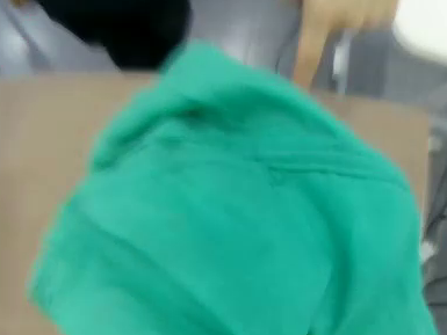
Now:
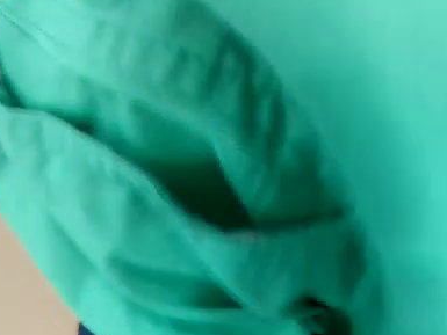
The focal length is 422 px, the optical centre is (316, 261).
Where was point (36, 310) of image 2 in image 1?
out of view
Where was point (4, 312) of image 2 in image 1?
out of view
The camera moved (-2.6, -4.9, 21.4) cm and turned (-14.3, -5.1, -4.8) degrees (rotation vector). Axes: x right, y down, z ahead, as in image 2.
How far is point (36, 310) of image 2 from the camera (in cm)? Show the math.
Match in image 1: out of view, so can't triangulate
Depth by eye ≈ 30.4 cm
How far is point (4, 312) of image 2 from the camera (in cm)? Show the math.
Match in image 1: out of view, so can't triangulate
Depth by eye ≈ 30.1 cm
